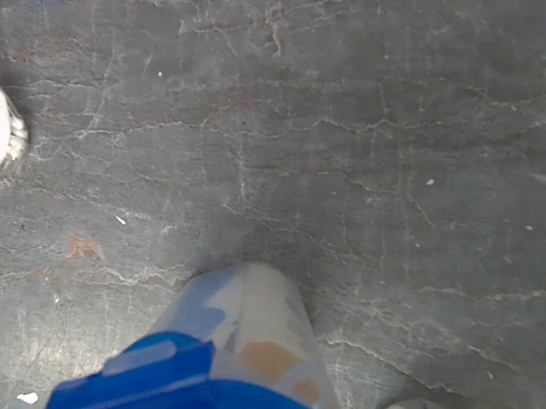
In this image, the depth of point x=68, y=192 is roughly 22 cm.
The distance between the lens and point x=200, y=38 is 21 cm.
The estimated depth of point x=419, y=406 from the camera is 22 cm.
Point x=443, y=113 appears at a camera distance of 22 cm.
